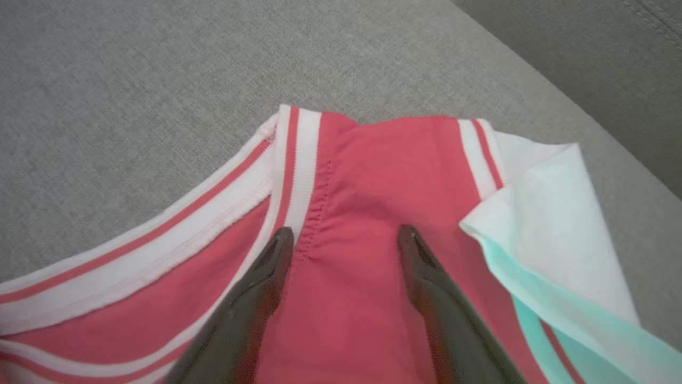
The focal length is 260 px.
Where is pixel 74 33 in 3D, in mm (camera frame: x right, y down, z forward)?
(-133, -90, 121)

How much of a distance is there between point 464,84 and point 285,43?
8.7 centimetres

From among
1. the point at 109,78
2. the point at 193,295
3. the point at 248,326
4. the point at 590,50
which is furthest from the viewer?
the point at 590,50

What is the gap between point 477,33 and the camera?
139 millimetres

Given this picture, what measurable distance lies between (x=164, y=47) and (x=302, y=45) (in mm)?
64

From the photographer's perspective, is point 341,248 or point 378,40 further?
point 378,40

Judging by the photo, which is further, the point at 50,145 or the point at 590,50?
the point at 590,50

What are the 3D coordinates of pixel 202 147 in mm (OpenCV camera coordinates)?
(-58, -28, 109)

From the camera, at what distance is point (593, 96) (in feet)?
0.741

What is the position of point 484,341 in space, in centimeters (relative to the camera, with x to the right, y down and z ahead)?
(3.3, 3.0, 6.0)

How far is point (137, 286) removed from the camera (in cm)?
9.4

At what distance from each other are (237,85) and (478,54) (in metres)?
0.120

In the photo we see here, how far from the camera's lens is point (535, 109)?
12.8cm

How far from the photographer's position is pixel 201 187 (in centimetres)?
10.6

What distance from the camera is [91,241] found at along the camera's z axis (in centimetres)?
10.2

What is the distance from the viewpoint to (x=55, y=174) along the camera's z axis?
10.8 centimetres

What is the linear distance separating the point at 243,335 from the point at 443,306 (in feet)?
0.173

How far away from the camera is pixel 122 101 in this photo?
113mm

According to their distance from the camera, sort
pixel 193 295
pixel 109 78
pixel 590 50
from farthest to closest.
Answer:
pixel 590 50, pixel 109 78, pixel 193 295

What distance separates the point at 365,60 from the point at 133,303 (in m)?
0.138

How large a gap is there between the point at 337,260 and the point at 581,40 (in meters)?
0.283

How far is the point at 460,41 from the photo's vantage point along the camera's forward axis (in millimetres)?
133

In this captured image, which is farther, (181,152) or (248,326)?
(181,152)
